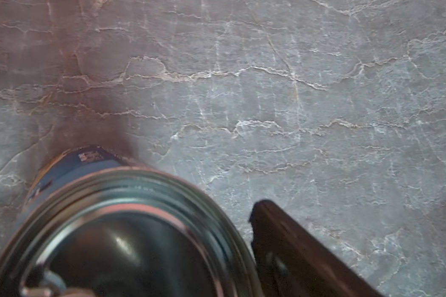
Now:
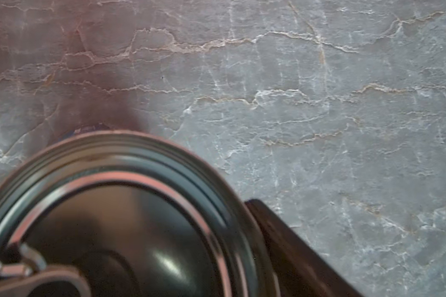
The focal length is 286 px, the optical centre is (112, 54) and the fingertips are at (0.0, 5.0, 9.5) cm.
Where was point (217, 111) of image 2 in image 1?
[201, 138]
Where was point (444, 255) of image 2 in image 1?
[392, 277]
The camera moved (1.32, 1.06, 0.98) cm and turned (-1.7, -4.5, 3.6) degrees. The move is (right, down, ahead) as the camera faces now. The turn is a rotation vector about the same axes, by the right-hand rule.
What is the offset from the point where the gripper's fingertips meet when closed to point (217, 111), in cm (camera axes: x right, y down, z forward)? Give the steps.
Match in image 1: (201, 138)
Lens distortion: small, but non-square pixels can throw off triangulation
Estimated depth ≈ 19.5 cm
Right of the camera ≈ 7.1 cm
Down from the camera ≈ 3.6 cm
Offset = (right, down, depth) - fingertips = (7.1, 3.6, 19.5) - (0.0, 5.0, 9.5) = (7.1, -1.4, 10.0) cm
Between the fingers? no
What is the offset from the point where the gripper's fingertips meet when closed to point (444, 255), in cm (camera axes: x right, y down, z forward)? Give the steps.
Match in image 1: (392, 277)
Lens distortion: small
With the camera's turn undone = (392, 277) rotated by (1.7, 4.5, -3.6) degrees = (447, 263)
Parallax in y = 263 - 255 = 8 px, too small to triangulate
Estimated depth ≈ 19.0 cm
Right of the camera ≈ 22.2 cm
Down from the camera ≈ 12.6 cm
Offset = (right, down, depth) - fingertips = (22.2, 12.6, 19.0) - (0.0, 5.0, 9.5) = (22.2, 7.6, 9.5) cm
Between the fingers? no
